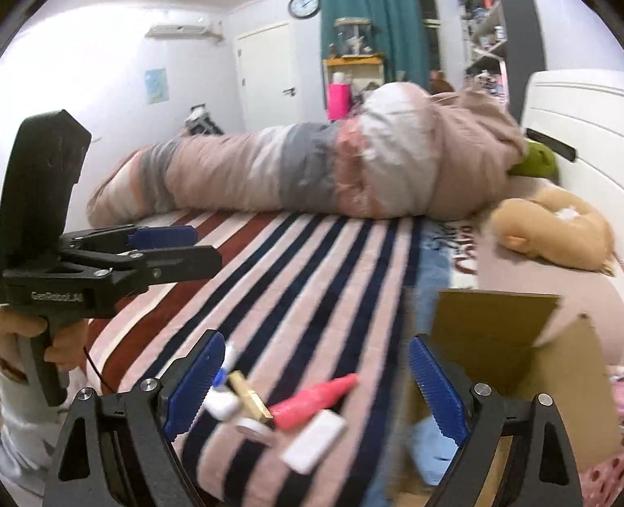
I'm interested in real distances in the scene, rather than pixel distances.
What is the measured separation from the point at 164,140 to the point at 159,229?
8.882 feet

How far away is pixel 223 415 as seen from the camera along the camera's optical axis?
25.3 cm

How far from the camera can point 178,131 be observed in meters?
2.28

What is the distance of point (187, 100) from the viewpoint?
224.3 centimetres

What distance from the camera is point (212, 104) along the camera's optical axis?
8.510 ft

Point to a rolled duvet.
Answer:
(314, 174)

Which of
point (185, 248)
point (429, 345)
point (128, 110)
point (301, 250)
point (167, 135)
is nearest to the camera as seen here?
point (429, 345)

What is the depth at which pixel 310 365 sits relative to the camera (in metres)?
0.33

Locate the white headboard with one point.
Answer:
[593, 121]

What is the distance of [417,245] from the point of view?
1.773ft

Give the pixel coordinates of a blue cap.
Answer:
(220, 377)

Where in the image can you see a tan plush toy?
(556, 232)

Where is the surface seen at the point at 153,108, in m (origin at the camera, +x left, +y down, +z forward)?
(1.623, -1.524, 1.902)

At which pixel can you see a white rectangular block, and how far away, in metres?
[314,441], 0.220 metres

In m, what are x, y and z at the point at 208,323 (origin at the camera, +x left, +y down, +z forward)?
(0.178, 0.119, 0.397)

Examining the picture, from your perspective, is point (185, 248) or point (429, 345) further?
point (185, 248)

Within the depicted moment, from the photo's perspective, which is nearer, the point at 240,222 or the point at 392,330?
the point at 392,330

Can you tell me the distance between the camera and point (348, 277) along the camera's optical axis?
18.75 inches

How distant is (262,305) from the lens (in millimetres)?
427

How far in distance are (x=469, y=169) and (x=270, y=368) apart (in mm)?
562

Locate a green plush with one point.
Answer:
[538,162]

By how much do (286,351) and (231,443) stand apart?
0.16 m

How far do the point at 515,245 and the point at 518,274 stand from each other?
0.169 feet
